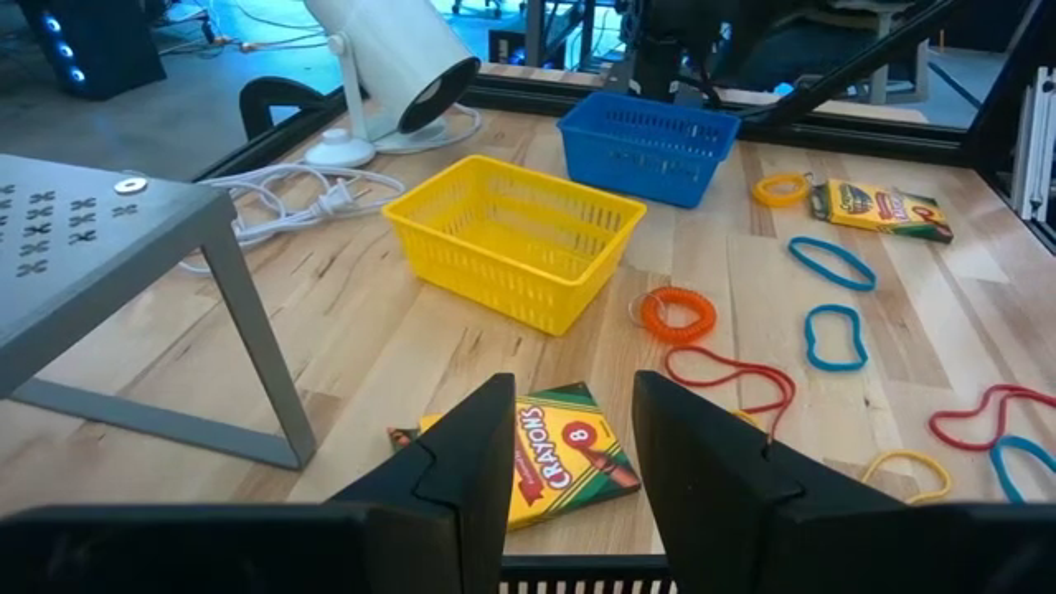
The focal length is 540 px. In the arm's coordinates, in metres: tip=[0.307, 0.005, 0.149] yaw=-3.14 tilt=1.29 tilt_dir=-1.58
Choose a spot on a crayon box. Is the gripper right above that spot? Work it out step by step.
Crayon box: pixel (553, 454)
Spot straight below the gripper: below the picture
Gap right in the picture ≈ 0.006 m
Gap up in the picture ≈ 0.096 m
Picture right, in the arm's axes = (cos(yaw), sin(yaw)) = (cos(-3.14), sin(-3.14)) = (-1.000, -0.002)
Picture up, in the arm's axes = (-sin(yaw), cos(yaw)) = (0.002, -1.000)
Move = gap right · picture right + gap up · picture up = 0.006 · (-1.000, -0.002) + 0.096 · (0.002, -1.000) = (-0.006, -0.096) m
Goal = tip + move = (0.307, 0.005) + (-0.006, -0.096) = (0.301, -0.091) m
Distance to move = √((-0.006)² + (-0.096)²) = 0.096 m
Lined up (within 0.02 m)? 0.096 ≥ 0.02, so no
